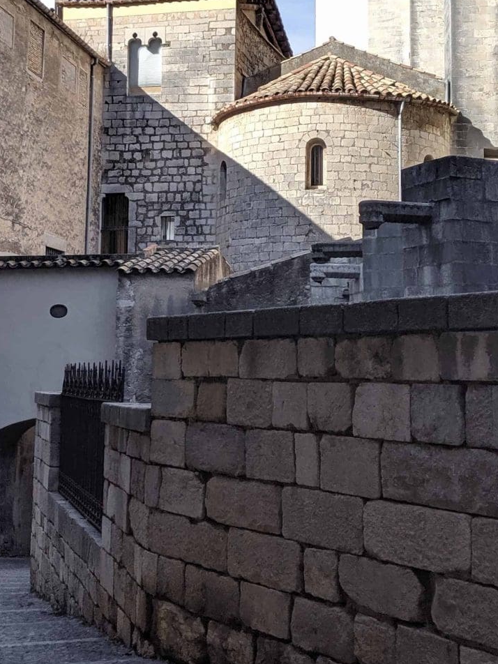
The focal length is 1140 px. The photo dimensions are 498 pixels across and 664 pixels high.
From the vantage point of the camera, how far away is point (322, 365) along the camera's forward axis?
4.84 m

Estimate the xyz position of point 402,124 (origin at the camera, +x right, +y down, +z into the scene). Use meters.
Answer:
(3.09, -4.20, 22.86)

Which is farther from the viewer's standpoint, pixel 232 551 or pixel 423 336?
pixel 232 551

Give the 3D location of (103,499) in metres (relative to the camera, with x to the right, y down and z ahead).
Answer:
(-0.93, 1.06, 7.36)

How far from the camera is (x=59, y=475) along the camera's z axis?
9.43m

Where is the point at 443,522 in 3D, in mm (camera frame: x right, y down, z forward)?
(693, 676, 4219)

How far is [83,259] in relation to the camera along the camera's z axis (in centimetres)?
2007

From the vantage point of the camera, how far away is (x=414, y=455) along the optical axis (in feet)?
14.3

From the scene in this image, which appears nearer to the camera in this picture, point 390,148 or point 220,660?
point 220,660

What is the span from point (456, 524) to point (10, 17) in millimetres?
19118

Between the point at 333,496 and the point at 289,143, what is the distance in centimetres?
1839

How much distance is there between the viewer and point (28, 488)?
2184cm

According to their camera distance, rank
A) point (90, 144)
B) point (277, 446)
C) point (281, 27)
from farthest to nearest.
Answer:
point (281, 27) > point (90, 144) > point (277, 446)

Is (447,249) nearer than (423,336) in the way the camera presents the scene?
No

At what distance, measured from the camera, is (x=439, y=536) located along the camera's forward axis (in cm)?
424

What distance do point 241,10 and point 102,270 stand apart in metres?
10.3

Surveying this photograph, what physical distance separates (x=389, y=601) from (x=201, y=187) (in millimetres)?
23178

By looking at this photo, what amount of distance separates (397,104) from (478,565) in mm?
19631

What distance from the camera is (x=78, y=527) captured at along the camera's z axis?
26.3ft

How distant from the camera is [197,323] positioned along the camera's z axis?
5.70 metres

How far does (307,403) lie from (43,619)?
3996 mm

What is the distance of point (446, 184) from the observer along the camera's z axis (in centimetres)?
1078

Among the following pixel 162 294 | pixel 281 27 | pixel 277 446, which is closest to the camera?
pixel 277 446
